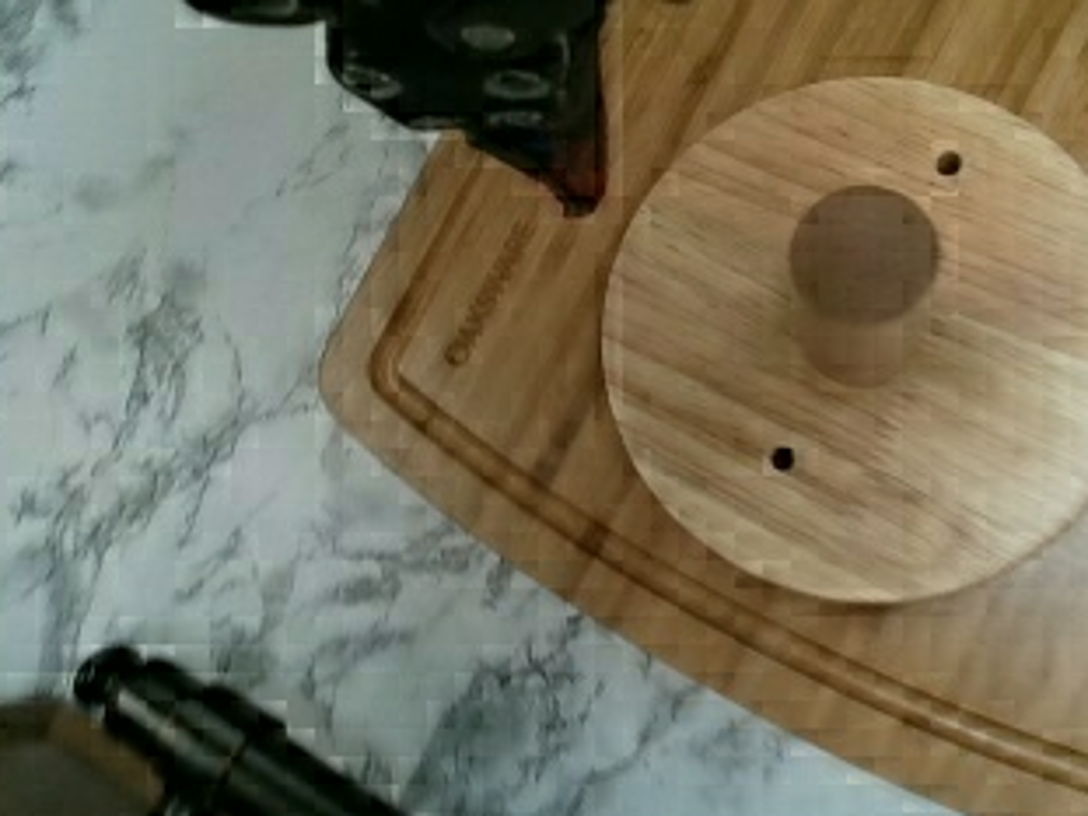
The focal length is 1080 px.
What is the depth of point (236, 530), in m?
0.356
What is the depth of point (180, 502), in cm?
36.1
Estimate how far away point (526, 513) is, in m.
0.320
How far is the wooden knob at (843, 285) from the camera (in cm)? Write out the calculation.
Physical size ≈ 2.7 cm
Endpoints: (795, 285), (928, 285)
Size in pixels = 928 − 795 = 133 px
Depth = focal length × physical size / size in pixels = 1080 × 2.7 / 133 = 21.9 cm
